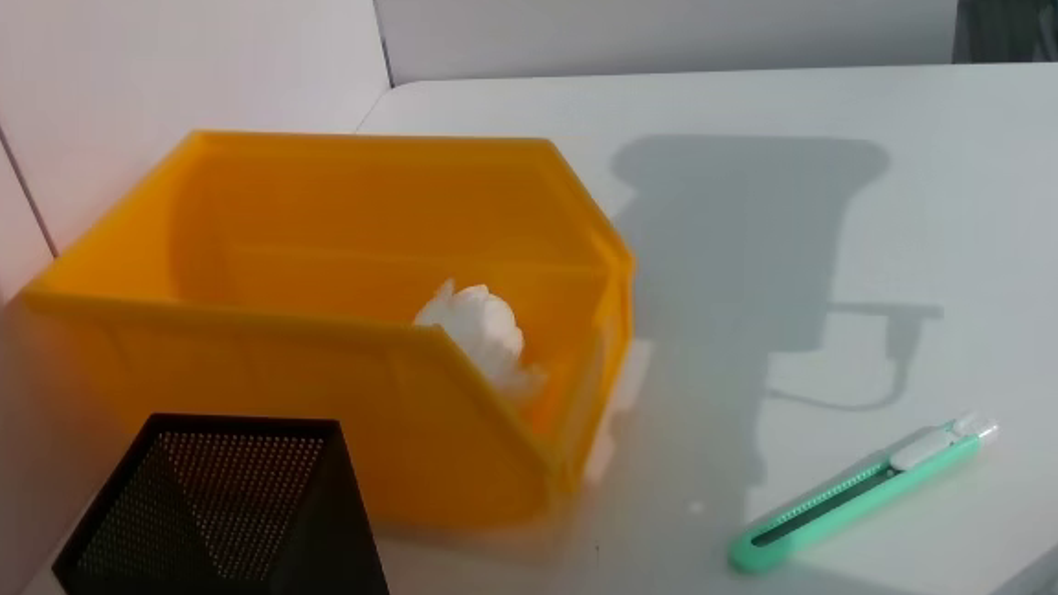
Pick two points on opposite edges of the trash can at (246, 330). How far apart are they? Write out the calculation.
True span ≈ 26.1 cm
Edges: (22, 325), (628, 340)
Span in the image = √((628 − 22)² + (340 − 325)²) = 606 px
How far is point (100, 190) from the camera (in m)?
0.517
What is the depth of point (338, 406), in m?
0.430
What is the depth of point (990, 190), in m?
0.605
